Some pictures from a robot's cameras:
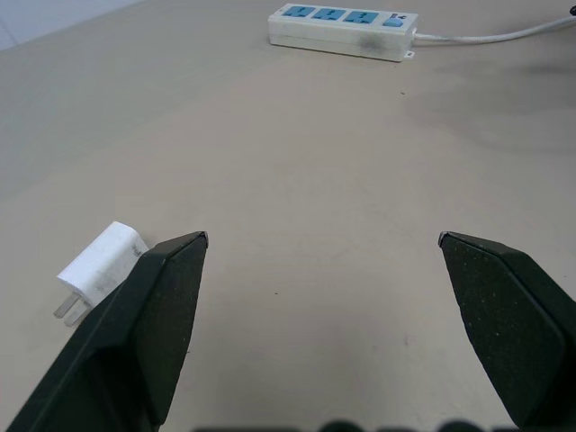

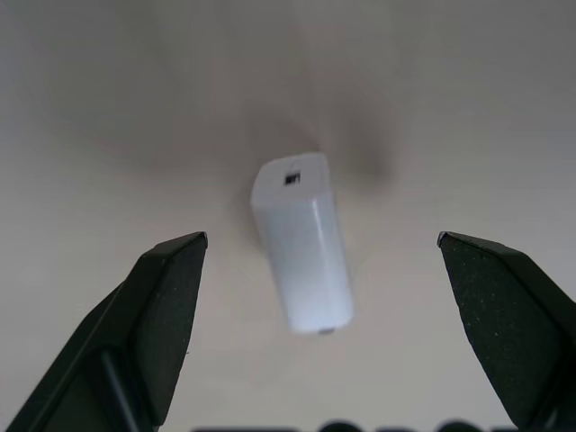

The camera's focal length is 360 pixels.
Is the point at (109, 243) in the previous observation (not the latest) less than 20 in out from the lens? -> Yep
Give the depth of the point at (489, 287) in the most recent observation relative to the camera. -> 3.1 in
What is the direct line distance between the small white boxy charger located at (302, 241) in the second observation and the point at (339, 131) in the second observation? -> 1.6 in
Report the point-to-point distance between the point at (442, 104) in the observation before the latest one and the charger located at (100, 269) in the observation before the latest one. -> 12.4 in
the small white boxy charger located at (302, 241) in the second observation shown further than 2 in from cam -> Yep
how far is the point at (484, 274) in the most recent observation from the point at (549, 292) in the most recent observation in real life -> 0.6 in
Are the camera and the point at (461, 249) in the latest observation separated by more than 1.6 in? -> Yep
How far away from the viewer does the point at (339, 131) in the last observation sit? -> 4.6 in
